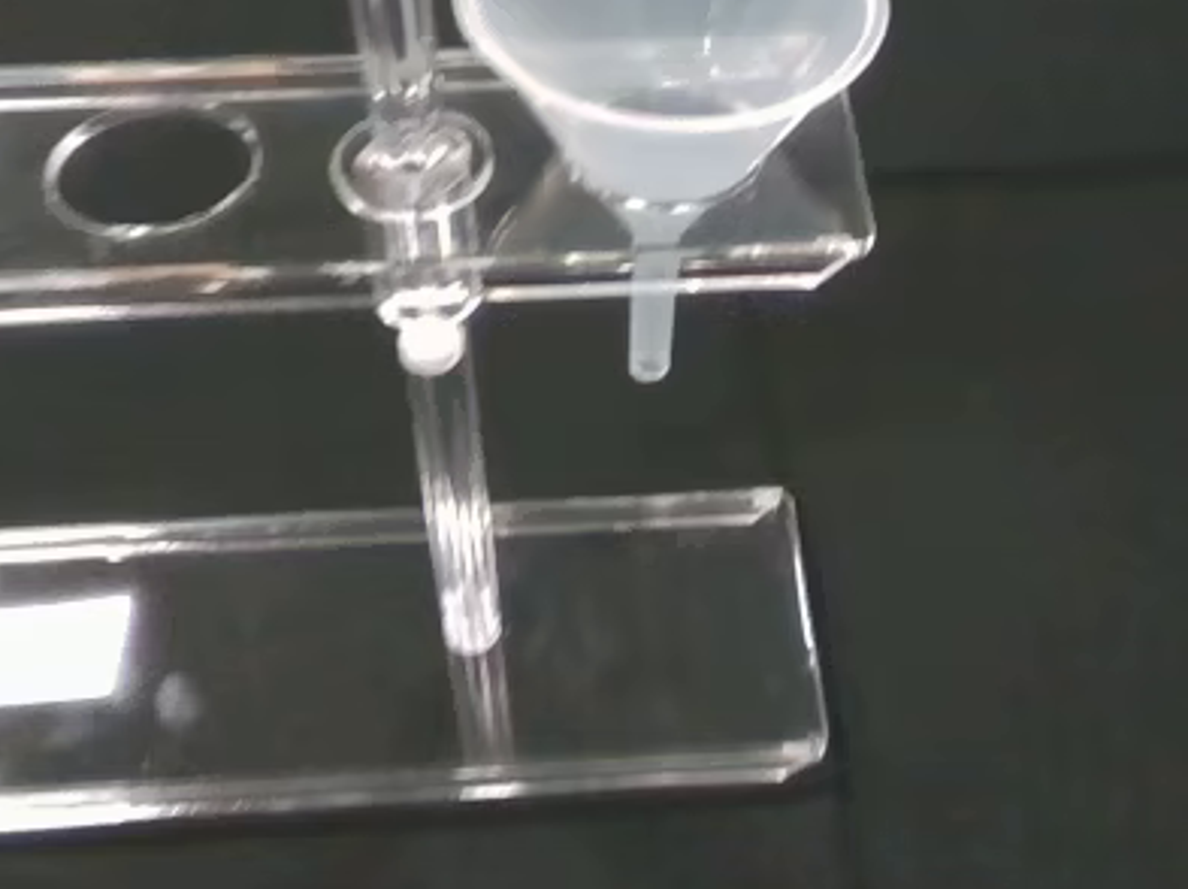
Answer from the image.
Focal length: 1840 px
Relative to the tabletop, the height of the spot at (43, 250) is 184 mm.
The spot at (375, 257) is 183 mm above the tabletop.
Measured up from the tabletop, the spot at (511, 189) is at 185 mm.
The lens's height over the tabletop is 447 mm.
